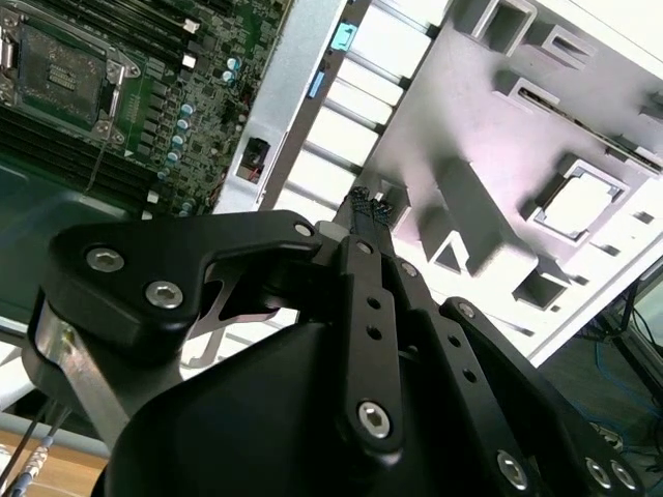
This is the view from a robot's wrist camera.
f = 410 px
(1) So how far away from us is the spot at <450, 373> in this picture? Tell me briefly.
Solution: From the viewpoint of this photo, the spot at <450, 373> is 8.2 centimetres away.
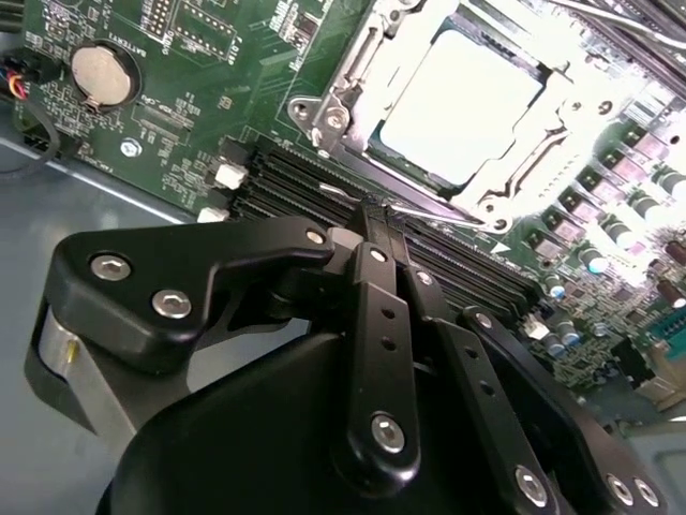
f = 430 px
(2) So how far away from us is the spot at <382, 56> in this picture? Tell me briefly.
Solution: From the viewpoint of this photo, the spot at <382, 56> is 13.9 centimetres away.
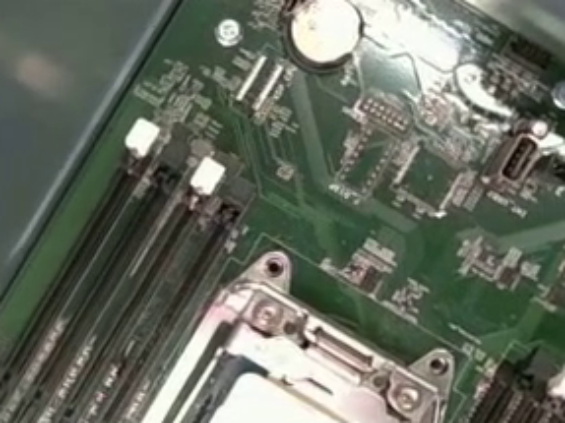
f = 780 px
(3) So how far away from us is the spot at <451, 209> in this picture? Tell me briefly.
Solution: From the viewpoint of this photo, the spot at <451, 209> is 23.1 centimetres away.
